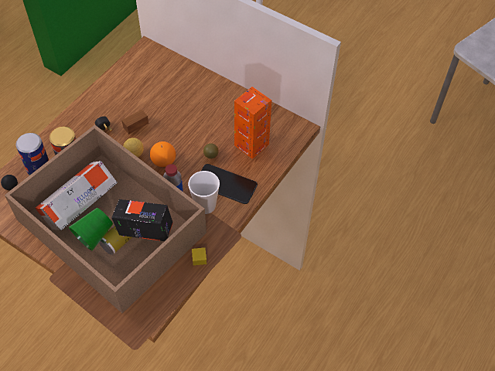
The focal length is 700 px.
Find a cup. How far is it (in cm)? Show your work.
Position in the image: (91, 228)
Endpoints: (79, 240), (105, 214)
Apparent size = √((105 − 79)² + (240 − 214)²) = 37 px
True size ≈ 8.9 cm
Distance from the camera = focal length × true size / apparent size = 700 × 8.9 / 37 = 168.4 cm
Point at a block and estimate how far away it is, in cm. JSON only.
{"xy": [199, 256], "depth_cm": 175.9}
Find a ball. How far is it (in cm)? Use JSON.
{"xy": [8, 182], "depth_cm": 185.9}
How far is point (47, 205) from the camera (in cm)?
174.4
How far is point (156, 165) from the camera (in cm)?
191.4
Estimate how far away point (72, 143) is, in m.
1.83
